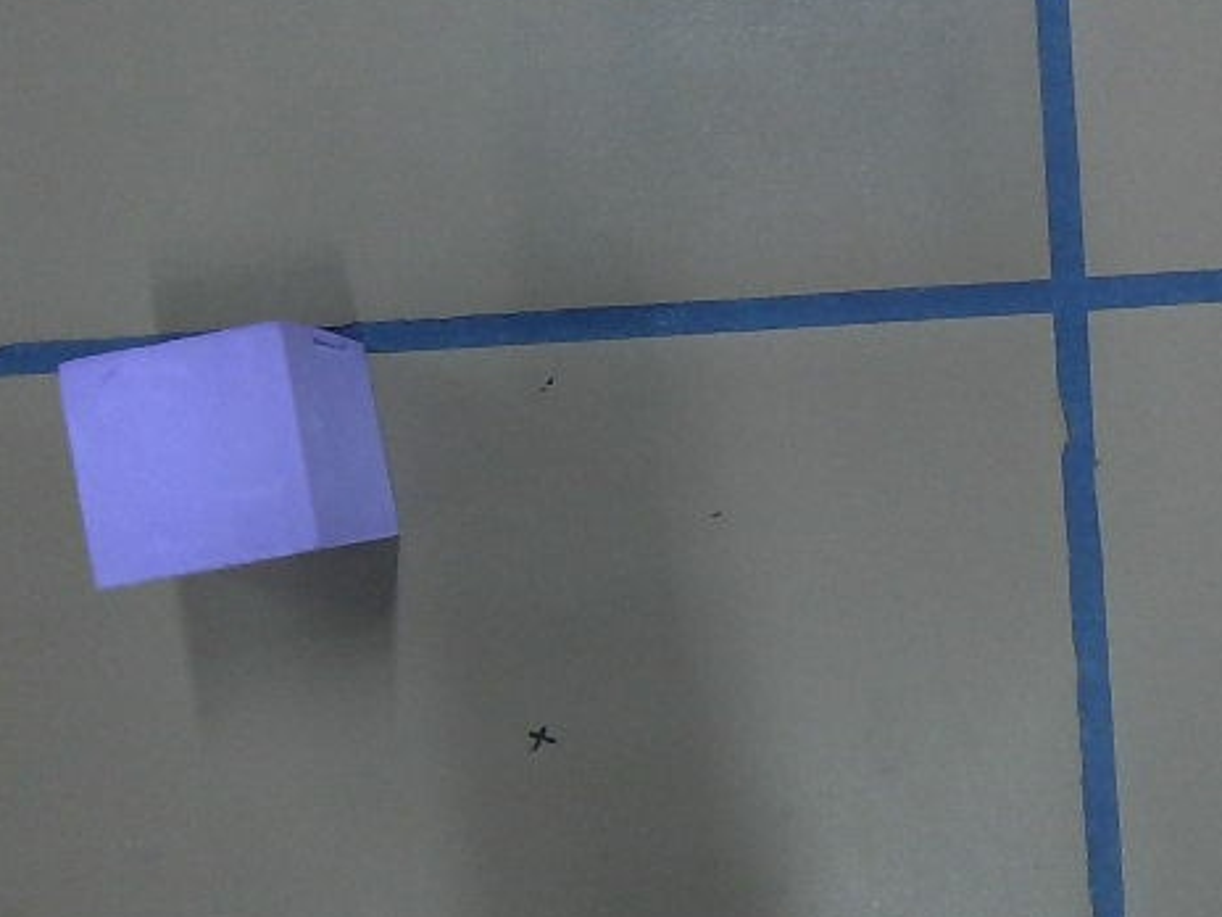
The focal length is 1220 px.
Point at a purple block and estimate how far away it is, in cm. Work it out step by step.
Location: (225, 446)
Edges: (206, 336), (247, 561)
Size in pixels = sqrt((247 - 206)^2 + (561 - 336)^2) = 229 px
Physical size ≈ 5.9 cm
Depth = focal length * physical size / size in pixels = 1220 * 5.9 / 229 = 31.4 cm
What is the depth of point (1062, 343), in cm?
36.4
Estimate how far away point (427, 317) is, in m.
0.37
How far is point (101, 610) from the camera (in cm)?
36.9
